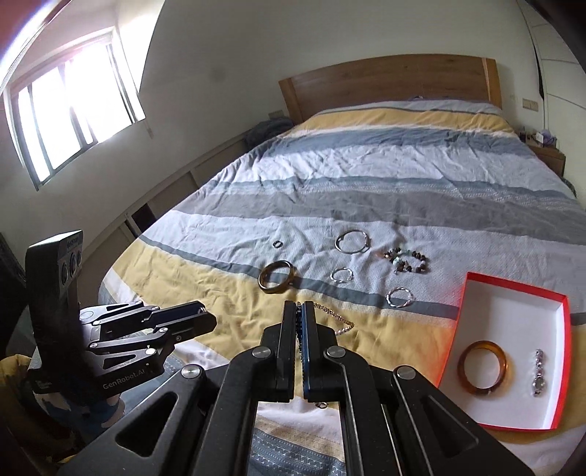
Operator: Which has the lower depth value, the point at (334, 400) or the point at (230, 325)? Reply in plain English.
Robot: Of the point at (334, 400) and the point at (230, 325), the one in front from the camera's view is the point at (334, 400).
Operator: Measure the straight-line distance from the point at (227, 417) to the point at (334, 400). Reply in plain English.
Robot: Measured in 3D, the distance from the point at (227, 417) to the point at (334, 400) is 1.5 in.
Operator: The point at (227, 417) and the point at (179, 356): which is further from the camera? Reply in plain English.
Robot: In terms of distance to the camera, between the point at (227, 417) and the point at (179, 356) the larger belongs to the point at (179, 356).
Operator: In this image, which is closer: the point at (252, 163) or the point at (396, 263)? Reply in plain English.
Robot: For the point at (252, 163) versus the point at (396, 263), closer to the camera is the point at (396, 263).
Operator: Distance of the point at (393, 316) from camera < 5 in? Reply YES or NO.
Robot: NO.
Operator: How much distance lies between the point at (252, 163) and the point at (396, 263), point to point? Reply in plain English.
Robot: As the crow flies, the point at (252, 163) to the point at (396, 263) is 41.7 in.
